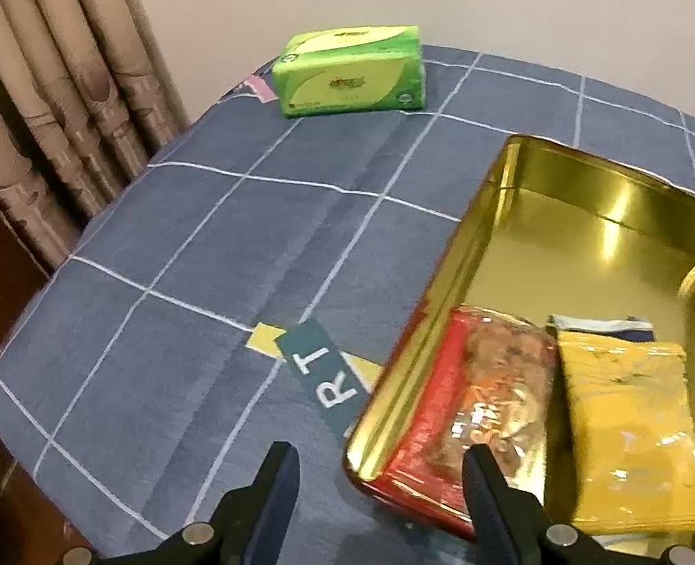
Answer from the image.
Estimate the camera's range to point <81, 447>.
8.3 inches or so.
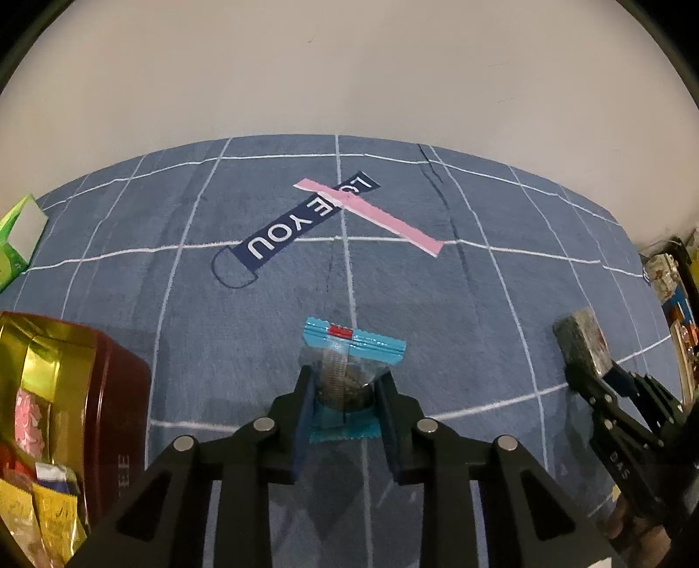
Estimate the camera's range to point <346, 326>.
6.1 inches or so.
